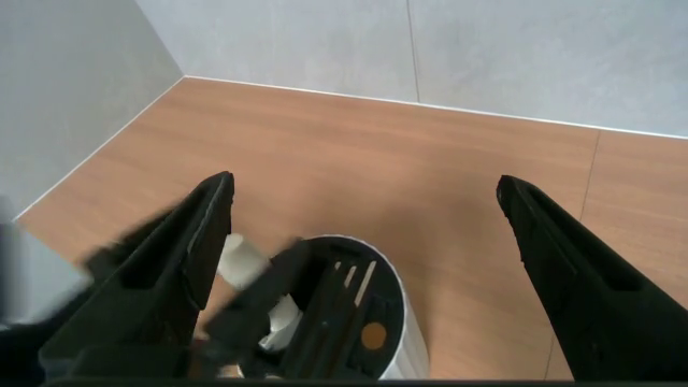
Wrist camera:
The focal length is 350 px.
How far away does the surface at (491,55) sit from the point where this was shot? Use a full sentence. The surface at (491,55) has a depth from the camera of 59 cm.
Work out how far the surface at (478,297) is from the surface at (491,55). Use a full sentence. The surface at (478,297) and the surface at (491,55) sit about 40 cm from each other.
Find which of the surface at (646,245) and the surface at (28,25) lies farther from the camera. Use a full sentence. Of the surface at (646,245) and the surface at (28,25), the more remote from the camera is the surface at (28,25).
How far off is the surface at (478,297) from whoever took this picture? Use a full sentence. Seen from the camera, the surface at (478,297) lies at a depth of 46 cm.
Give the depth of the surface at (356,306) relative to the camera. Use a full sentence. The surface at (356,306) has a depth from the camera of 28 cm.
